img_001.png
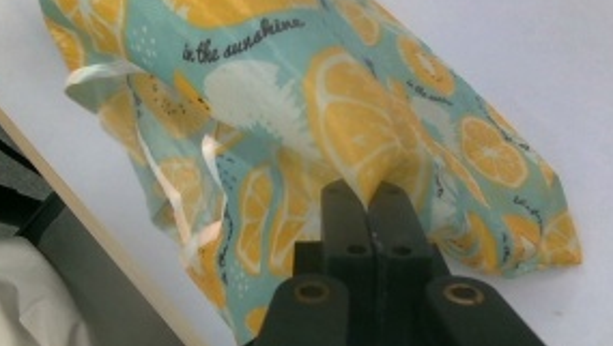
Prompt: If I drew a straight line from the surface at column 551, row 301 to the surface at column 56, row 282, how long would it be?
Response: 493mm

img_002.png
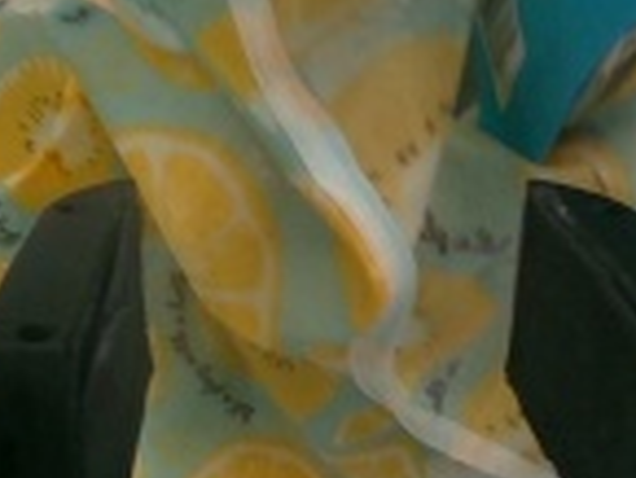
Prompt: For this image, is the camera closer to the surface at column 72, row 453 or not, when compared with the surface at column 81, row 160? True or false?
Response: true

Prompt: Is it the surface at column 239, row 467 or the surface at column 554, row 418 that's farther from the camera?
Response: the surface at column 239, row 467

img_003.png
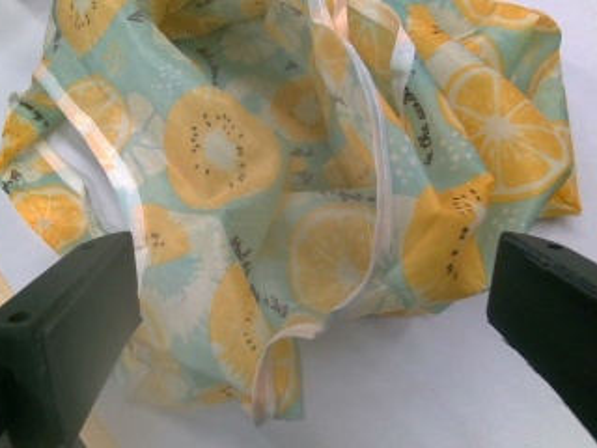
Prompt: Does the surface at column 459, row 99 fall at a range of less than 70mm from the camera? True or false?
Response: false

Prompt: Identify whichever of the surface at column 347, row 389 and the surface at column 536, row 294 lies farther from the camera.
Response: the surface at column 347, row 389

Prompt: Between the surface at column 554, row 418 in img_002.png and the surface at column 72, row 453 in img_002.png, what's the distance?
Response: 49mm

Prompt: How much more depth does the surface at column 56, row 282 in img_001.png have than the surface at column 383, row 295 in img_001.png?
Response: 437mm

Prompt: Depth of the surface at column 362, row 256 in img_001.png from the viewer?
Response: 84mm

